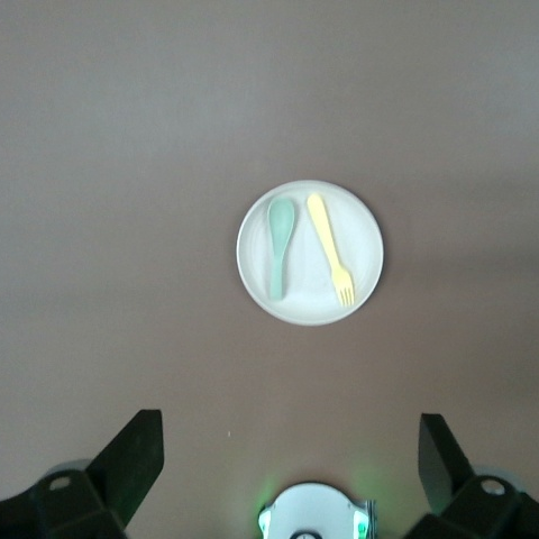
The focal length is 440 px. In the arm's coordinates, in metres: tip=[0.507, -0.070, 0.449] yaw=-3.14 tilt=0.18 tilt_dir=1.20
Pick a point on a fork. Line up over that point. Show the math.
Fork: at (329, 250)
Spot straight below the gripper: (333, 236)
Error right in the image ≈ -0.005 m
Error up in the image ≈ -0.020 m
Image right, in the arm's axes = (cos(yaw), sin(yaw)) = (cos(-3.14), sin(-3.14)) = (-1.000, -0.002)
Image up, in the arm's axes = (-sin(yaw), cos(yaw)) = (0.002, -1.000)
Move = error right × image right + error up × image up = -0.005 × (-1.000, -0.002) + (-0.020) × (0.002, -1.000) = (0.005, 0.020) m
Goal = tip + move = (0.507, -0.070) + (0.005, 0.020) = (0.512, -0.050) m
Length of the move = √(0.005² + 0.020²) = 0.021 m
Lined up to begin with (within 0.02 m)? 0.021 ≥ 0.02, so no
